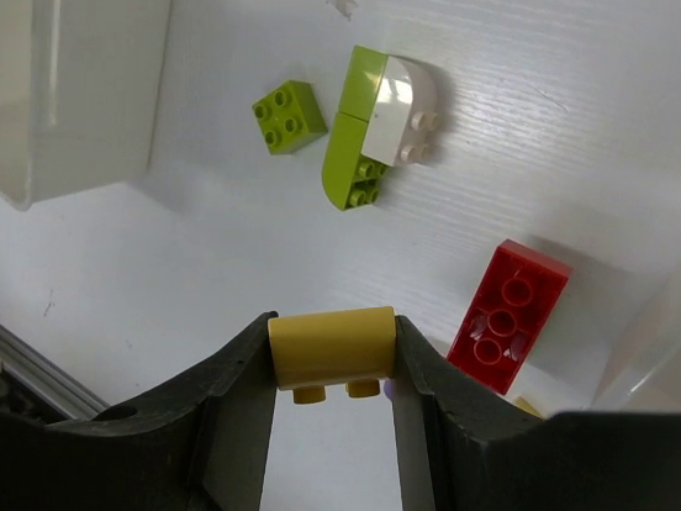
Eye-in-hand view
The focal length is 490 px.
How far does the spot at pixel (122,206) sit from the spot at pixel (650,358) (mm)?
382 millimeters
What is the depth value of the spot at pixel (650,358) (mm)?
140 millimeters
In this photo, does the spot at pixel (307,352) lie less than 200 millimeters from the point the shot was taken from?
yep
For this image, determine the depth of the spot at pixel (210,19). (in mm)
313 millimeters
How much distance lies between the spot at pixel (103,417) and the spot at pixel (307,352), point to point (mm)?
63 millimeters
